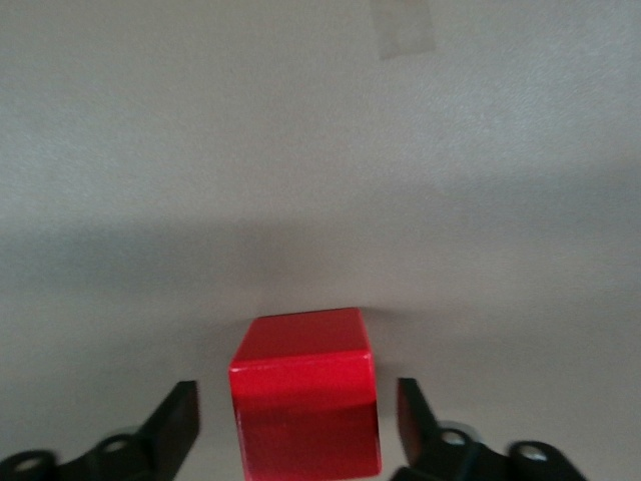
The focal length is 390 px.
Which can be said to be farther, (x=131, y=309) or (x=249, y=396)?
(x=131, y=309)

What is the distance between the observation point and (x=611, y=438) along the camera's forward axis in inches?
7.30

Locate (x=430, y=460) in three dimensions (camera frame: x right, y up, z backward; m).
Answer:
(0.027, -0.055, -0.098)

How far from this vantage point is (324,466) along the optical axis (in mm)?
135

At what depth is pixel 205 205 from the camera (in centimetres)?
16.7

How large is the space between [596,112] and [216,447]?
22.7 cm

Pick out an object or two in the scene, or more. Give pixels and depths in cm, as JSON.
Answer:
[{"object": "red block", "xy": [305, 396], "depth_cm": 13.1}]

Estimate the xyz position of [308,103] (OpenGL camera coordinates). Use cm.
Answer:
(-0.6, 5.9, -16.2)

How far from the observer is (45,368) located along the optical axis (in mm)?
176

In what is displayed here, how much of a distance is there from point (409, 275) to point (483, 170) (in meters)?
0.06

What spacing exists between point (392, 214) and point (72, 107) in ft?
0.47

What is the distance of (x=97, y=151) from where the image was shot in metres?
0.16

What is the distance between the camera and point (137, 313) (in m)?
0.17

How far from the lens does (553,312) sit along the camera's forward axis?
0.18 metres

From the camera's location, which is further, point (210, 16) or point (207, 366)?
point (207, 366)

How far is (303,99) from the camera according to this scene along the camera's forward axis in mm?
162

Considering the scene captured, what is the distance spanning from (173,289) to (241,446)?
0.243 feet

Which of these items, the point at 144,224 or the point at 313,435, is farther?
the point at 144,224
